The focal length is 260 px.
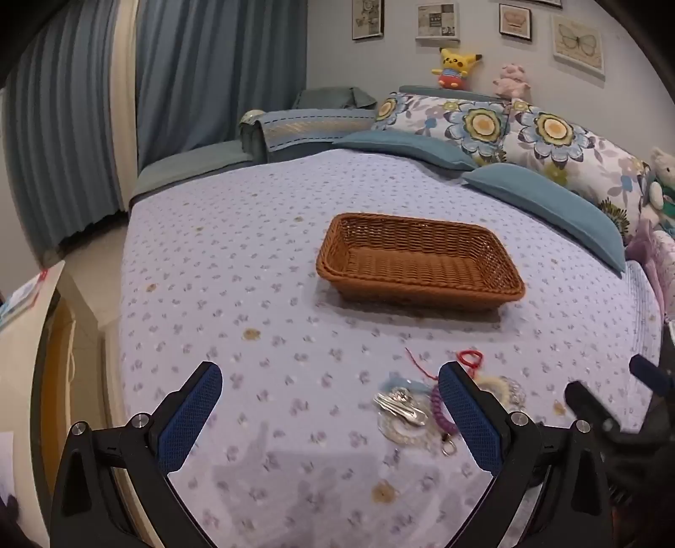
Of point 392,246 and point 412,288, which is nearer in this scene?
point 412,288

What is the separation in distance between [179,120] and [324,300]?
7.203 feet

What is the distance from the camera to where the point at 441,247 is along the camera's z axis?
0.41 meters

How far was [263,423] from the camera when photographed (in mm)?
237

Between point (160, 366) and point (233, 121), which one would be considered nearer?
point (160, 366)

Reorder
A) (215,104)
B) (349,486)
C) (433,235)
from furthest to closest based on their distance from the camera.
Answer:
(215,104)
(433,235)
(349,486)

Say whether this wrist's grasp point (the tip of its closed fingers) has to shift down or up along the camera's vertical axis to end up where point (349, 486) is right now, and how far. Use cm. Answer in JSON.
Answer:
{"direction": "down", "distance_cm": 13.6}

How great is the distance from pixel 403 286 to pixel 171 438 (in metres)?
0.28

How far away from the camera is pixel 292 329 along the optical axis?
1.086ft

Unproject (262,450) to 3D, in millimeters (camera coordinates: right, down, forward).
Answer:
(-67, 155, 209)

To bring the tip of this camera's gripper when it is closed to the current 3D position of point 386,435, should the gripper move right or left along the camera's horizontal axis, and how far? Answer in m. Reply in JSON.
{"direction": "right", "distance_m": 0.054}

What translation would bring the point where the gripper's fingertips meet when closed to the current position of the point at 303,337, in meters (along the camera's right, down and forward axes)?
(-0.036, 0.026, 0.191)

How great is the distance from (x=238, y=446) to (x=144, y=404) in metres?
0.14

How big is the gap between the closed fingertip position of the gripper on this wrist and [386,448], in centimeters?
15.3

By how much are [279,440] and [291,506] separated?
0.07m

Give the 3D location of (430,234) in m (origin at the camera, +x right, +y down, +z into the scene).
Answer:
(0.163, -0.091, 0.404)

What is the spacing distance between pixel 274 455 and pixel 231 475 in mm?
47

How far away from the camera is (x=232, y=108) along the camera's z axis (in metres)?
1.75

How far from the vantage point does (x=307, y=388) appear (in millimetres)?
275

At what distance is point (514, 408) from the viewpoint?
0.740 feet

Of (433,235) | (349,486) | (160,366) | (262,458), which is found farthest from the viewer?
(433,235)

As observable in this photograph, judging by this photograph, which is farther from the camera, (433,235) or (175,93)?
(175,93)

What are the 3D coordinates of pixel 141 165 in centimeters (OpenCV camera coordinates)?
(-146.9, -95.4, 144.5)

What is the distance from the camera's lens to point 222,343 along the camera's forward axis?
0.31m

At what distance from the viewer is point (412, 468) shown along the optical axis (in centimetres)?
19.0

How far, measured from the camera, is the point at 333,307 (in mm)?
355

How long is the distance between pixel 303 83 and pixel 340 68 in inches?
21.11
